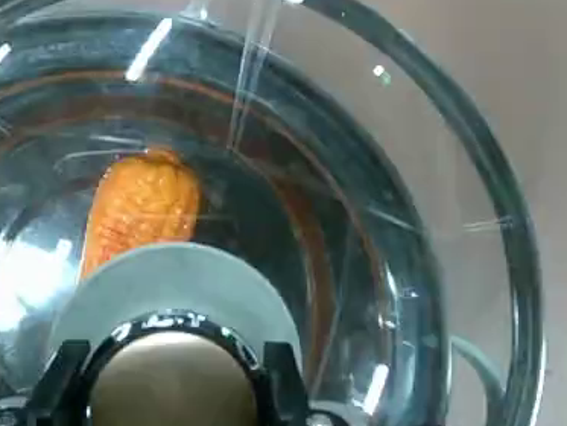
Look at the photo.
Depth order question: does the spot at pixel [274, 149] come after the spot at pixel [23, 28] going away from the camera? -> yes
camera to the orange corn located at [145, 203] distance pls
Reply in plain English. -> Roughly 228 millimetres from the viewpoint.
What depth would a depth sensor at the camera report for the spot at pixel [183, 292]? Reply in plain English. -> It's 143 millimetres away.
